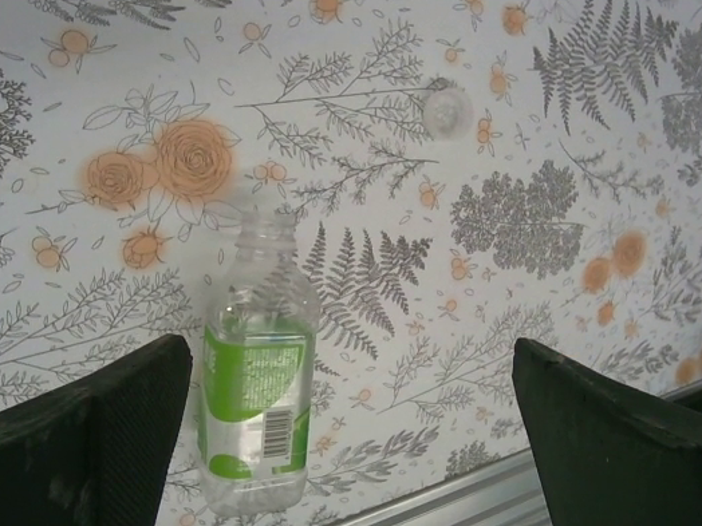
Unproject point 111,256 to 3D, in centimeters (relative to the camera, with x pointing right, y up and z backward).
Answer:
(-12.7, 0.3, -27.7)

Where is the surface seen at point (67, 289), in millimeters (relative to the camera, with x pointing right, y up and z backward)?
(-148, -14, -270)

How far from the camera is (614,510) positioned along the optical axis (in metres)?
0.091

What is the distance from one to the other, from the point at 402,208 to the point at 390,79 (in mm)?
81

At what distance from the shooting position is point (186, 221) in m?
0.291

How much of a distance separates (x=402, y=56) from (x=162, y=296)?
207mm

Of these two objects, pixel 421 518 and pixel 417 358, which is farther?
pixel 421 518

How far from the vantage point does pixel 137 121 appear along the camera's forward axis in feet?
0.897

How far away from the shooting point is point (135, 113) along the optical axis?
0.895 ft

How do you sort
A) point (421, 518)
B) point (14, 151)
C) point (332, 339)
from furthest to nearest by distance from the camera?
point (421, 518) > point (332, 339) > point (14, 151)

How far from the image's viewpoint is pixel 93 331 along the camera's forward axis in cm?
27.8

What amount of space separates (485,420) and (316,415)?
146mm

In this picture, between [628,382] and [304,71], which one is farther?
[628,382]

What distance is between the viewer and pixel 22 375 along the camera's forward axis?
0.874 ft

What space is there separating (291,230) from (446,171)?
0.385 ft

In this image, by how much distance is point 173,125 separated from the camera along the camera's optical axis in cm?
28.2

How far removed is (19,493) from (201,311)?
0.779ft

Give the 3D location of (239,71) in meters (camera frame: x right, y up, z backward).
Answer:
(-0.062, 0.106, -0.292)

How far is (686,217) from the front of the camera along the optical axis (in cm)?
47.9

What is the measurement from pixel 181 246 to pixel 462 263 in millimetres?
195

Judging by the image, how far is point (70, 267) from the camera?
26.9cm

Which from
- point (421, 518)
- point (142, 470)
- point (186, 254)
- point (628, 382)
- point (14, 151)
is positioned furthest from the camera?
point (628, 382)

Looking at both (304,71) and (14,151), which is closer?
(14,151)
